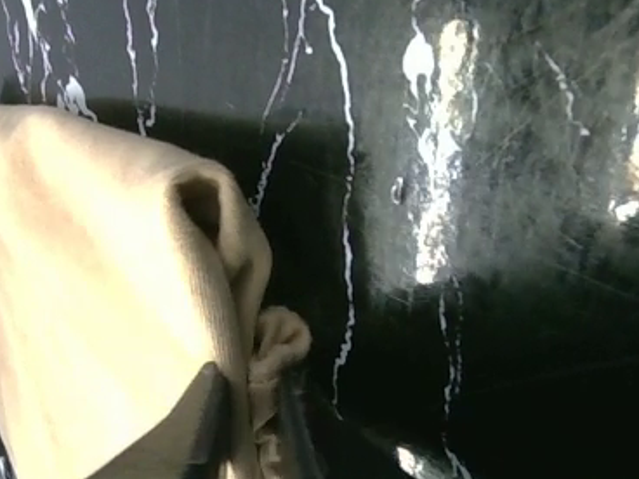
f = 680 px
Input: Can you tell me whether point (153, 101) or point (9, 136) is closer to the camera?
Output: point (153, 101)
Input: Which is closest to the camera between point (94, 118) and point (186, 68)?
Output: point (186, 68)
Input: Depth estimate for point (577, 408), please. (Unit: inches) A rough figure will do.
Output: 4
